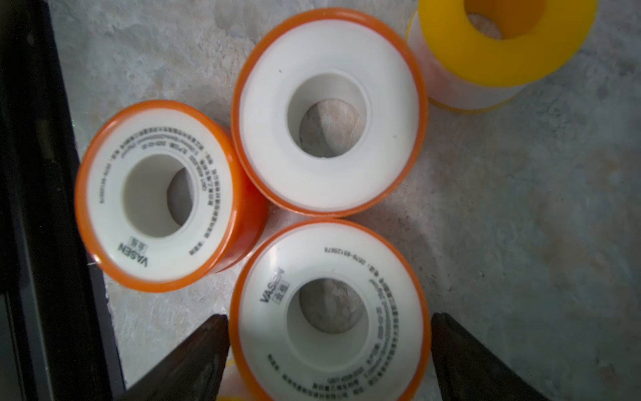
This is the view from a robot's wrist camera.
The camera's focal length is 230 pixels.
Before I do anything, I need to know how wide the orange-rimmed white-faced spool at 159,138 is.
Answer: 0.068 metres
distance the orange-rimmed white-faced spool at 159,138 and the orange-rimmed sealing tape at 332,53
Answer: 0.075 metres
